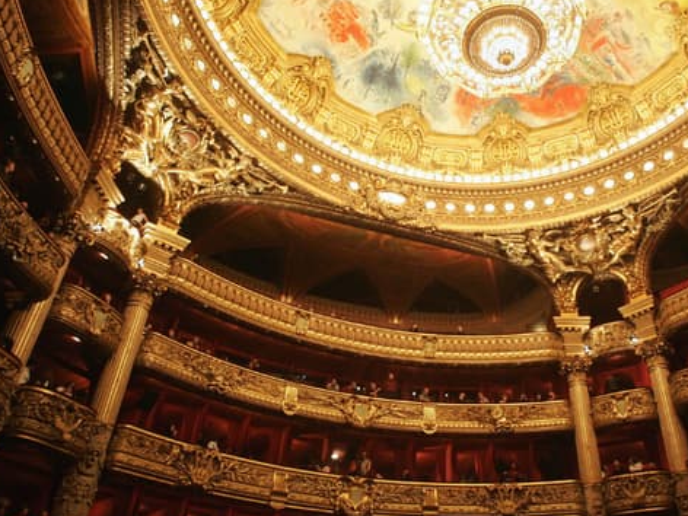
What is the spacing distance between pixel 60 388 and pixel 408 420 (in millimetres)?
9526

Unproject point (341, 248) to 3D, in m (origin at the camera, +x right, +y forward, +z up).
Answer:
(-0.01, 22.16, 0.33)

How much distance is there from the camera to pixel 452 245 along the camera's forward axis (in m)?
20.5

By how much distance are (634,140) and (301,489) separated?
14.7 metres

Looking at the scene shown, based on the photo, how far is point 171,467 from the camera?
14413 mm

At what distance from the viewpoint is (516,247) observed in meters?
19.9

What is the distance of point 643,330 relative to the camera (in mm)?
16802

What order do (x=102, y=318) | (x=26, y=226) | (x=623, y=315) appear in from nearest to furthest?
(x=26, y=226), (x=102, y=318), (x=623, y=315)

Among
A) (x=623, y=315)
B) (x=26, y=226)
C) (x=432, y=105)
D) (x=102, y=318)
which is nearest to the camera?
(x=26, y=226)

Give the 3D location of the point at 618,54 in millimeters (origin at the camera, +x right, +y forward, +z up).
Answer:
(8753, 18390, 6488)

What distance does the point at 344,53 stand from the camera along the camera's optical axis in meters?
19.9

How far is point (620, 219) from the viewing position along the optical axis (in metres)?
18.5

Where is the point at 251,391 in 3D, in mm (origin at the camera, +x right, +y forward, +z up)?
(-2516, 17168, -3733)

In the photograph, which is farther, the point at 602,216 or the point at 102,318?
the point at 602,216

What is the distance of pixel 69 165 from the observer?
40.3ft

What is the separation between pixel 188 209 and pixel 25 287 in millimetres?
6273

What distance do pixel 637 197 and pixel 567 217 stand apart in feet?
7.54

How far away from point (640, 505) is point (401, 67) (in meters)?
15.1

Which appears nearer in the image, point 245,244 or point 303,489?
point 303,489

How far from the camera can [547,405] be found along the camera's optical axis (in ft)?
59.2

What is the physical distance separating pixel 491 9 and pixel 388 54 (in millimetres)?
5771

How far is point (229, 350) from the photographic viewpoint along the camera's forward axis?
1902 centimetres

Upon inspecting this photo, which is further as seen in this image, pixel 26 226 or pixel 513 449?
pixel 513 449
